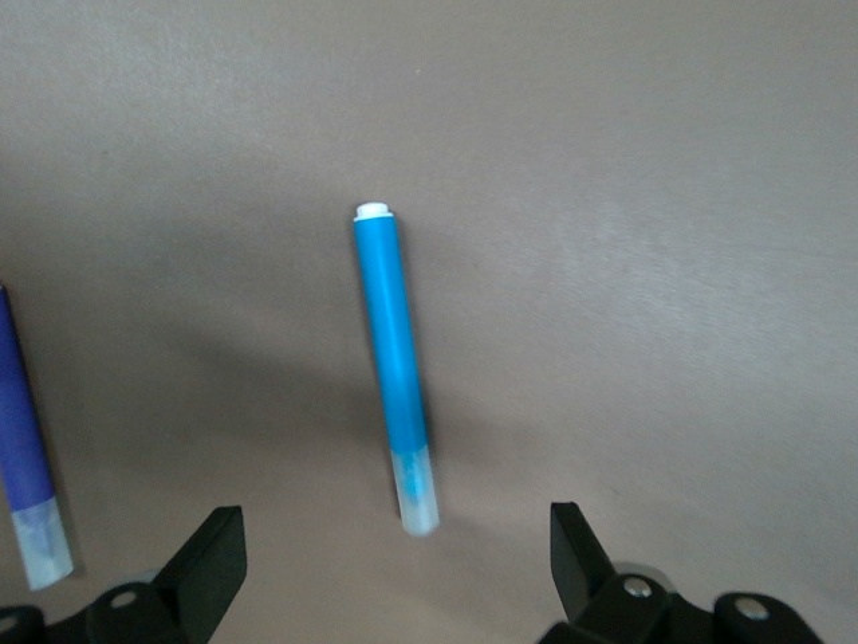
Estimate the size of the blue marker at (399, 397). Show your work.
Actual span ≈ 13.1 cm
Opposite edges: (371, 202), (420, 534)
Span in the image = sqrt((420 - 371)^2 + (534 - 202)^2) = 336 px
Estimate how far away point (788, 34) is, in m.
0.18
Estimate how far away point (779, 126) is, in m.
0.19
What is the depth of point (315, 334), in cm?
20.5
